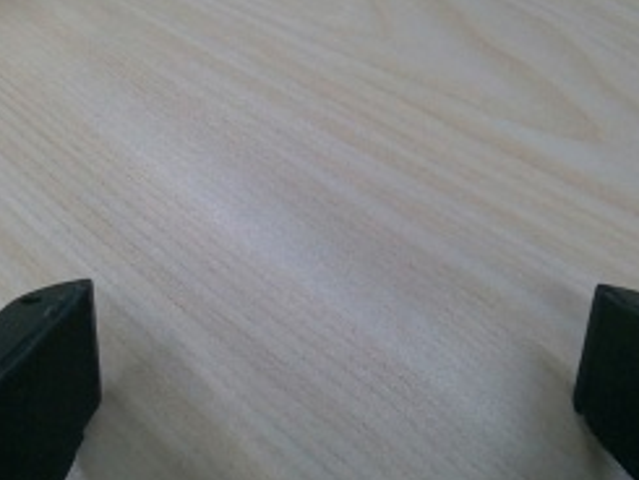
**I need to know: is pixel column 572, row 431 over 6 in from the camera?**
no

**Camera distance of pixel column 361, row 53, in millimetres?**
About 146 mm.

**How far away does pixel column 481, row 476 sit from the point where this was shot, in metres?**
0.095 m from the camera.

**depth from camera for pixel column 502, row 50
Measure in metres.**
That's 0.149 m.

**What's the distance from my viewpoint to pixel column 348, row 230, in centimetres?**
It's roughly 11.8 cm from the lens.

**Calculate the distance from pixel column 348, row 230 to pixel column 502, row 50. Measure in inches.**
About 2.7 in.

